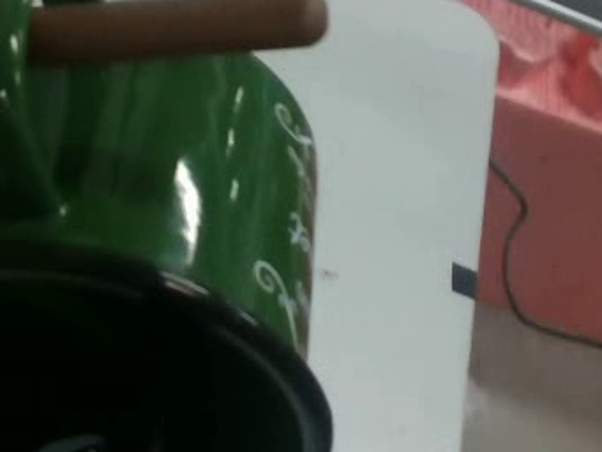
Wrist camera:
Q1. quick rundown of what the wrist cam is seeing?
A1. A glossy green vessel with a black rim and pale decorative lettering fills the left side, with a brown rod-like piece across its top. Next to it is a white surface with rounded corners, and on the right there's a reddish-pink area with a dark cable running down it.

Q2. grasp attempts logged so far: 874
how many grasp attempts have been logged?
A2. 874 grasp attempts

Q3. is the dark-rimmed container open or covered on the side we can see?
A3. It's open, with no lid over the part of the rim in view.

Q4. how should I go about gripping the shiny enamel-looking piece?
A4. Close on it gently with soft or grippy pads, since the glossy surface could slip or chip.

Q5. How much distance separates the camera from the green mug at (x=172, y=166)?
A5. ~6.9 inches

